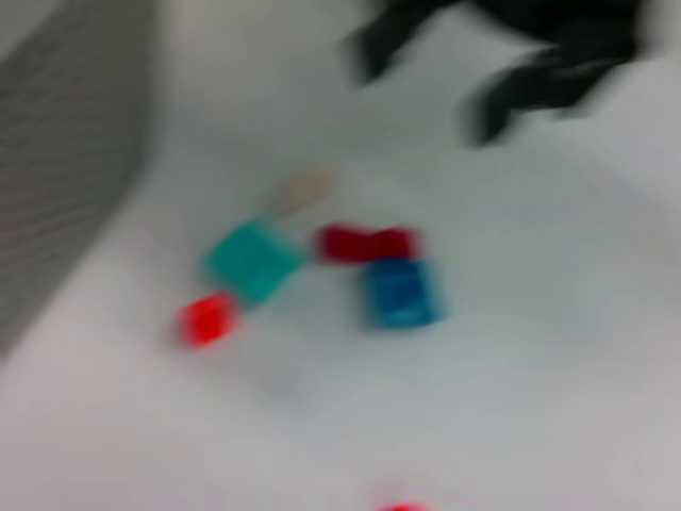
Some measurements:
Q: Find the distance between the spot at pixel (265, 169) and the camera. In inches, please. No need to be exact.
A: 13 in.
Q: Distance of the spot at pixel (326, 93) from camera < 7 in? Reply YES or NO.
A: NO.
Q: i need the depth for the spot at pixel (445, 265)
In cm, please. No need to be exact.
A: 34 cm.
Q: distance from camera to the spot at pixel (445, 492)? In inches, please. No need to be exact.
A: 11 in.
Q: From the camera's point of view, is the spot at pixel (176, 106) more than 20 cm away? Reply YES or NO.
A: YES.
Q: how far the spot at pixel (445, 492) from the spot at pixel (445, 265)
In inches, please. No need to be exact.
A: 4 in.
